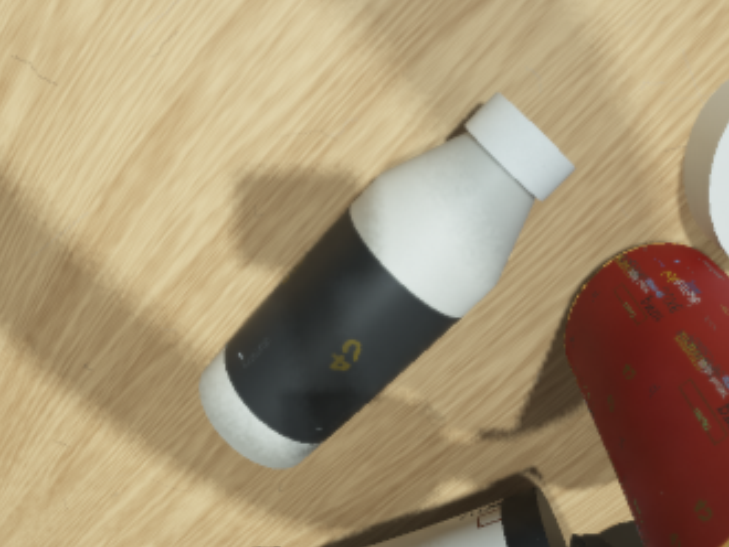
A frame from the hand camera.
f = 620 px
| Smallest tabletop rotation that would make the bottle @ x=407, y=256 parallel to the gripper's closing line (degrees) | 49 |
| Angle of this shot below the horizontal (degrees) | 65 |
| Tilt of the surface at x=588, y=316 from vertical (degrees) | 0 |
